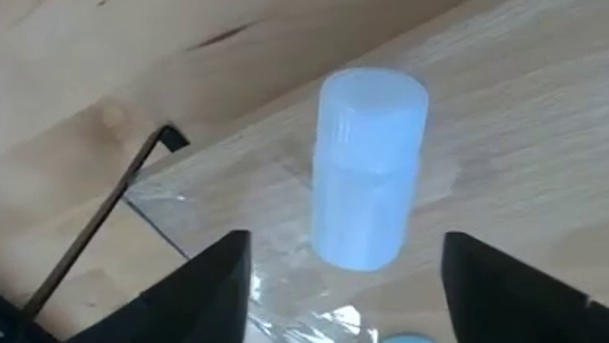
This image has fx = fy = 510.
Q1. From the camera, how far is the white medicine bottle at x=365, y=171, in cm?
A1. 15.4

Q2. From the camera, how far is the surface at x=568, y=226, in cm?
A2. 18.7

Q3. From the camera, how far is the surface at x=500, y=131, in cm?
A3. 16.7

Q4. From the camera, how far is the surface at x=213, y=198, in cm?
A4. 21.2

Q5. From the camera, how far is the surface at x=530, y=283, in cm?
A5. 7.7

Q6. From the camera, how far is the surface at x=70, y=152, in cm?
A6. 27.4

